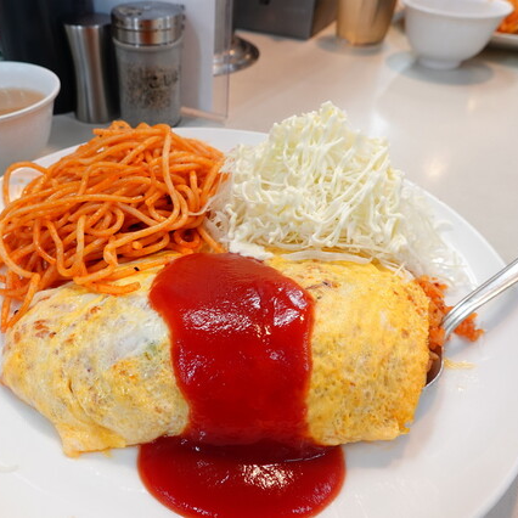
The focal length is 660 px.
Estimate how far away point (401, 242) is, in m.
0.305
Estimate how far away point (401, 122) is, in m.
0.499
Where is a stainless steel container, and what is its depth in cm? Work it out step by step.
Location: (93, 67)
Edges: (86, 15), (100, 122)
Span in the image = √((100 − 86)² + (122 − 15)²) = 108 px
True span ≈ 7.4 cm
Distance = focal length × true span ÷ span in the image = 660 × 7.4 ÷ 108 = 45.2 cm
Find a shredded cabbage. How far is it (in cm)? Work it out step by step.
Location: (326, 200)
Edges: (224, 170), (457, 255)
Span in the image = √((457 − 224)² + (255 − 170)²) = 248 px
True span ≈ 12.0 cm
Distance = focal length × true span ÷ span in the image = 660 × 12.0 ÷ 248 = 31.9 cm
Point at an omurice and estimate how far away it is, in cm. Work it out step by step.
Location: (142, 378)
Edges: (4, 367), (427, 342)
Span in the image = √((427 − 4)² + (367 − 342)²) = 424 px
True span ≈ 16.9 cm
Distance = focal length × true span ÷ span in the image = 660 × 16.9 ÷ 424 = 26.3 cm
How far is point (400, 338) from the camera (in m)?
0.266
